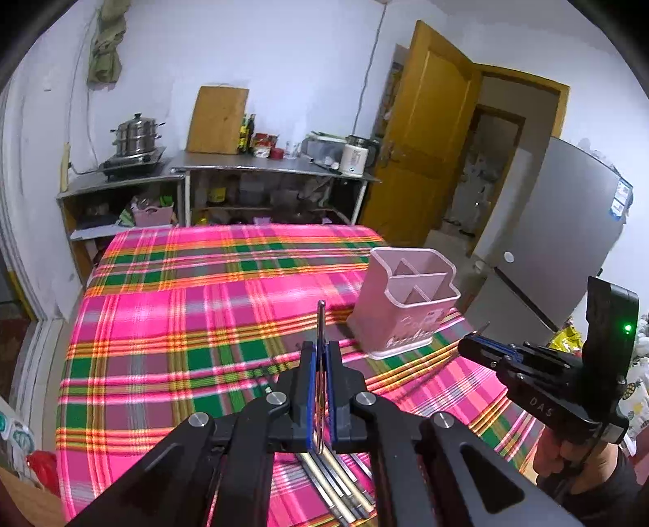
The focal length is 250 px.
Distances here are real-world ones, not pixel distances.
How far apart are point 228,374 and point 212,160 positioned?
1.211 metres

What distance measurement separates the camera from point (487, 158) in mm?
3040

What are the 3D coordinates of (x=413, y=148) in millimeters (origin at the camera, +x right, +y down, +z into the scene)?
(623, -819, 1560)

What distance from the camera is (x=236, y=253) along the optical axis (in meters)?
0.521

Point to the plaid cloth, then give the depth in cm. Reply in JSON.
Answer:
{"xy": [195, 317], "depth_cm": 34.6}

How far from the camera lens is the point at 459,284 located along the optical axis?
2.181m

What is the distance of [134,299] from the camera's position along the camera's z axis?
33.4 cm

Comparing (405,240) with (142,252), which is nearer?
(142,252)

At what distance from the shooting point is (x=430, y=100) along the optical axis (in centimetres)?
136.6

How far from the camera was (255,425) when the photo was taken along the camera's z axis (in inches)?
2.48

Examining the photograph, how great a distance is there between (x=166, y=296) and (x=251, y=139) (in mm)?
1355

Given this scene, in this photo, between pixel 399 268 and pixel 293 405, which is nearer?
pixel 293 405

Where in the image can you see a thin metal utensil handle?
[320,325]

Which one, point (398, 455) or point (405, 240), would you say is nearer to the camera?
point (398, 455)

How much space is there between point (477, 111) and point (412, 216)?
2.320 m

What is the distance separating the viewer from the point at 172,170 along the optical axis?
3.212 feet

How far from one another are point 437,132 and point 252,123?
130.2cm

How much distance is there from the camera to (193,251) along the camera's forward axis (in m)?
0.491

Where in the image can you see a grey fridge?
(562,231)

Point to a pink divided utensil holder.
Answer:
(407,304)

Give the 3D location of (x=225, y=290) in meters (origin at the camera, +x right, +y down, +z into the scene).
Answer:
(-0.173, 0.046, 0.414)
